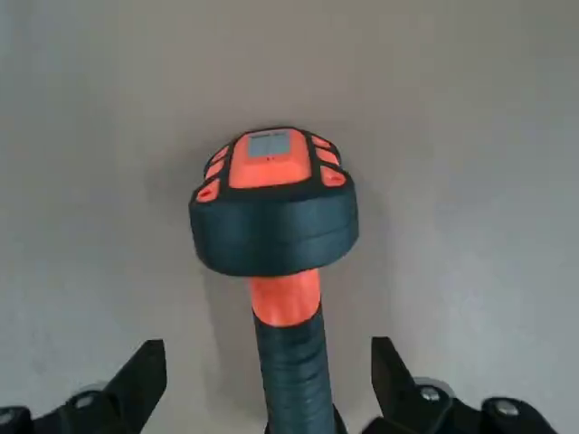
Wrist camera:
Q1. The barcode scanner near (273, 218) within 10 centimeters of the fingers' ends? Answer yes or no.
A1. yes

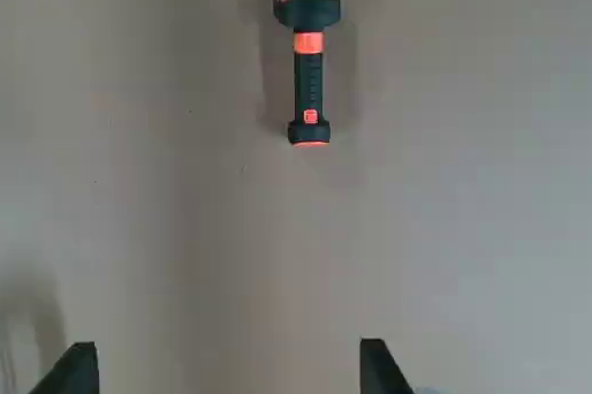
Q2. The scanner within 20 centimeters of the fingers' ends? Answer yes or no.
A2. no

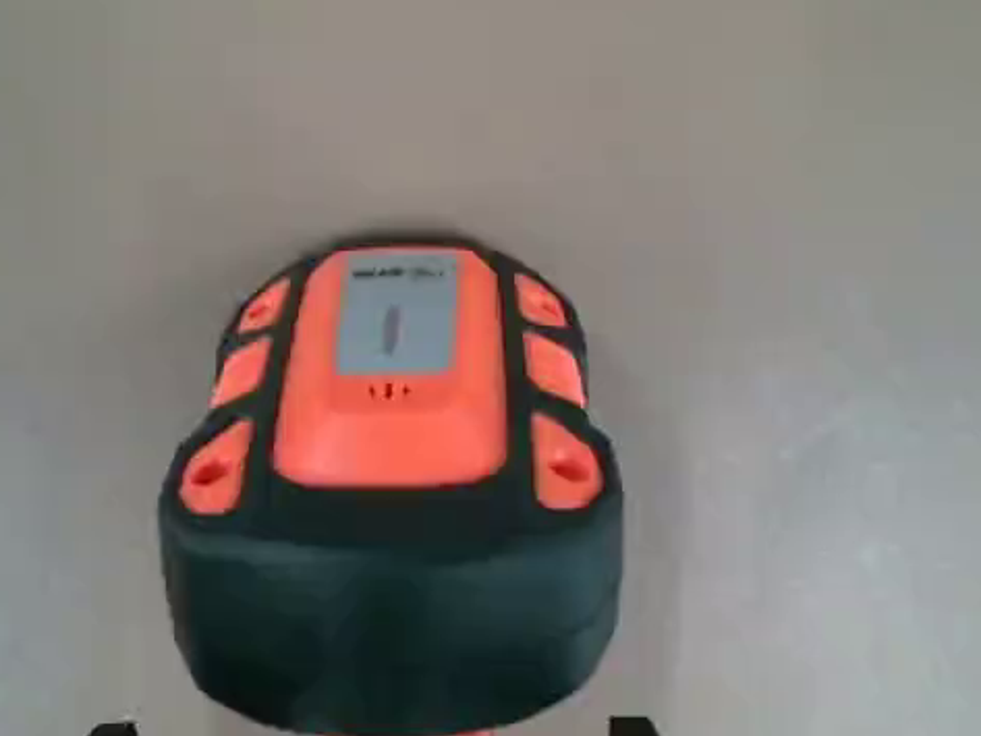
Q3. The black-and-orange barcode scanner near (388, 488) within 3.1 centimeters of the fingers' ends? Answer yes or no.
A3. no

